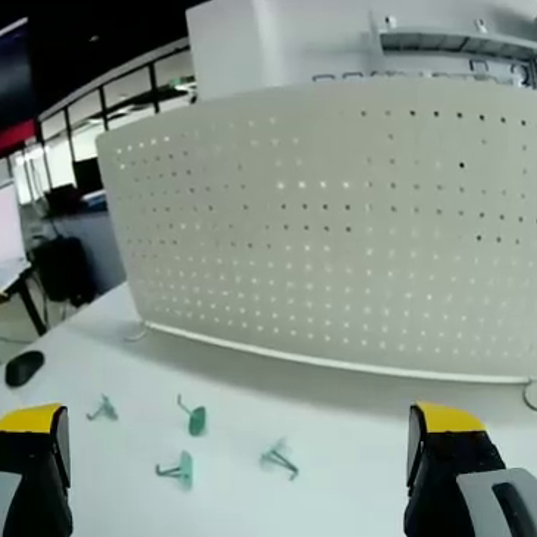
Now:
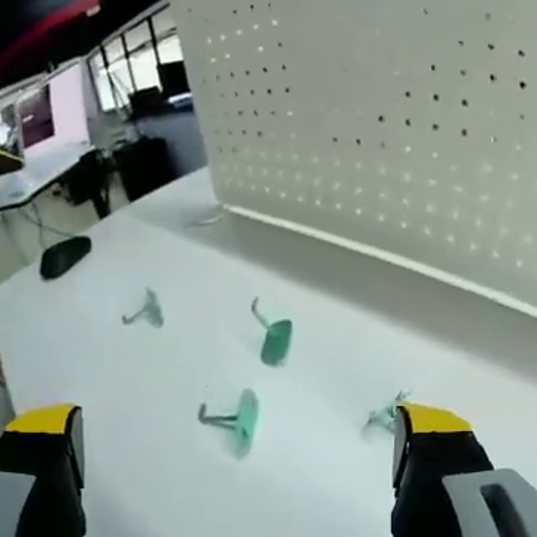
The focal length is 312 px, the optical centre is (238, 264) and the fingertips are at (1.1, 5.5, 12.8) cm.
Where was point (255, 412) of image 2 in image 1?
[191, 464]
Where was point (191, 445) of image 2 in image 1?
[151, 491]
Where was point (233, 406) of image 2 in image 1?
[176, 462]
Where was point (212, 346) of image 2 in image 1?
[155, 429]
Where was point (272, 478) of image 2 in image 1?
[211, 505]
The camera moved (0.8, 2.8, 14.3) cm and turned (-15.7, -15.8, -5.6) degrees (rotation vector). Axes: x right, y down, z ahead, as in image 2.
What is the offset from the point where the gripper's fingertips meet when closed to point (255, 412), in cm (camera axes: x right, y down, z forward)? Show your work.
Same point in image 1: (191, 464)
Lens distortion: too large to triangulate
Estimated depth ≈ 20.1 cm
Right of the camera ≈ 1.2 cm
Down from the camera ≈ 10.3 cm
From the fingertips = (right, down, depth) - fingertips = (1.2, 10.3, 20.1) - (1.1, 5.5, 12.8) = (0.1, 4.8, 7.3) cm
Would closing now pinch that exact spot? no
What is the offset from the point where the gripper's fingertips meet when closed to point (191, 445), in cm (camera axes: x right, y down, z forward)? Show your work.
Same point in image 1: (151, 491)
Lens distortion: too large to triangulate
Estimated depth ≈ 19.2 cm
Right of the camera ≈ -3.2 cm
Down from the camera ≈ 12.7 cm
From the fingertips = (right, down, depth) - fingertips = (-3.2, 12.7, 19.2) - (1.1, 5.5, 12.8) = (-4.3, 7.2, 6.4) cm
Would closing now pinch that exact spot? no
